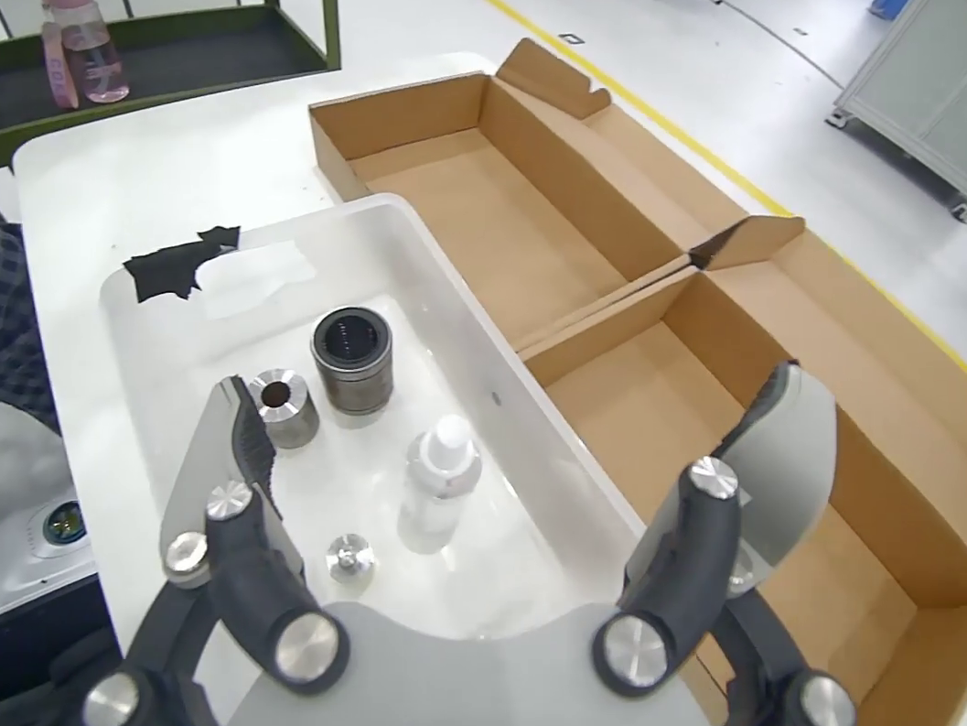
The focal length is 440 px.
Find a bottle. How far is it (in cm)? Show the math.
Pixel: (92, 59)
Edges: (62, 41), (106, 25)
Apparent size = sqrt((106 - 62)^2 + (41 - 25)^2) = 47 px
True size ≈ 7.5 cm
Distance from the camera = focal length * true size / apparent size = 440 * 7.5 / 47 = 70.2 cm
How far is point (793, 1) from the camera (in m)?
4.191
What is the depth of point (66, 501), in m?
0.469
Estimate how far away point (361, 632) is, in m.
0.060
